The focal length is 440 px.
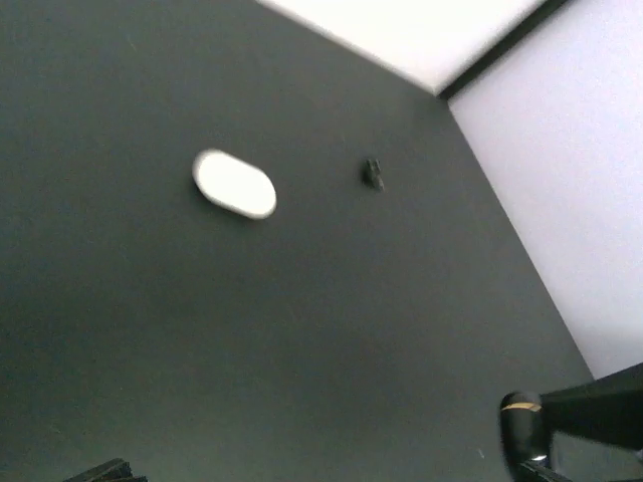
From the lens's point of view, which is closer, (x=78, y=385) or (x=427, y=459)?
(x=78, y=385)

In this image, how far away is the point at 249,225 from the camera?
35.4 centimetres

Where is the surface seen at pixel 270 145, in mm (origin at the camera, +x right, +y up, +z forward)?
(-49, 93, 427)

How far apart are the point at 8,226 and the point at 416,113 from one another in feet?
2.07

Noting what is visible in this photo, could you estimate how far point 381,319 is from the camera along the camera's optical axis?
0.40m

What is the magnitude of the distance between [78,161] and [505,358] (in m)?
0.48

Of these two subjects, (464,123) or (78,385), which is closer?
(78,385)

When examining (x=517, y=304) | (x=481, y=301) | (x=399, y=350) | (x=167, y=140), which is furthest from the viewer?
(x=517, y=304)

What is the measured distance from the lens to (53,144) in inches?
10.93

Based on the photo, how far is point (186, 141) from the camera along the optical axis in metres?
0.35

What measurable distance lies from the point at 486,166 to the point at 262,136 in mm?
580

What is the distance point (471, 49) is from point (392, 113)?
29.7 cm

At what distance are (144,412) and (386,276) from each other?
26.9 centimetres

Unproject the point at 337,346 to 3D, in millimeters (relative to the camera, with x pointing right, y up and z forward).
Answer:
(12, -85, 348)

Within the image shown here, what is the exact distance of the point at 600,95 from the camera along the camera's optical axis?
2.368 feet

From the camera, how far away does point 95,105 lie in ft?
1.03

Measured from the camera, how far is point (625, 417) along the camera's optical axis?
20.2cm

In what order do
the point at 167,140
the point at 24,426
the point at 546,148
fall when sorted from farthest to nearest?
1. the point at 546,148
2. the point at 167,140
3. the point at 24,426

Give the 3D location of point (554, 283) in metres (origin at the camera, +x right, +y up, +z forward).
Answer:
(0.405, -0.075, 0.756)

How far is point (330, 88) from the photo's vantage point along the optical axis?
0.57 meters

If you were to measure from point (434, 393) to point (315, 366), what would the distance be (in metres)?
0.14

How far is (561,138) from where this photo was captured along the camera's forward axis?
2.499 feet
